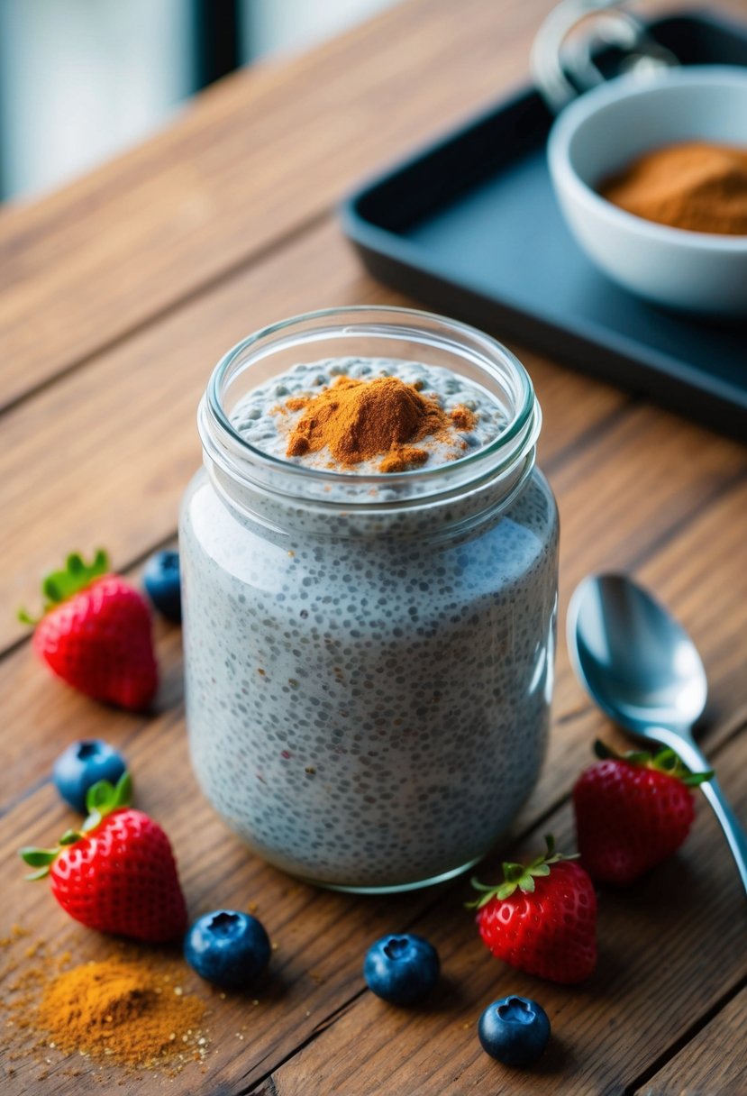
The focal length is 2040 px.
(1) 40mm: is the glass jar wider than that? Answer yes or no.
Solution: yes
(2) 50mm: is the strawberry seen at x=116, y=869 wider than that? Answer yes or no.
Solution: no
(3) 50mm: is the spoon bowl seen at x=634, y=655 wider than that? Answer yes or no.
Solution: no
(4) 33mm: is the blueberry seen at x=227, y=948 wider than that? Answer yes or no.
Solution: no
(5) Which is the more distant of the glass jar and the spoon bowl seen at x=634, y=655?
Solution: Between the glass jar and the spoon bowl seen at x=634, y=655, the one lying at greater depth is the spoon bowl.
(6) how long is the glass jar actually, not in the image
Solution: Physically, the glass jar is about 118mm in length.
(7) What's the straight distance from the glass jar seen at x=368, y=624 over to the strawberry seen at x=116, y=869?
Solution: The distance separating the glass jar seen at x=368, y=624 and the strawberry seen at x=116, y=869 is roughly 80mm.
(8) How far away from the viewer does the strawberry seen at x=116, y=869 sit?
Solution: The strawberry seen at x=116, y=869 appears at a camera distance of 426mm.
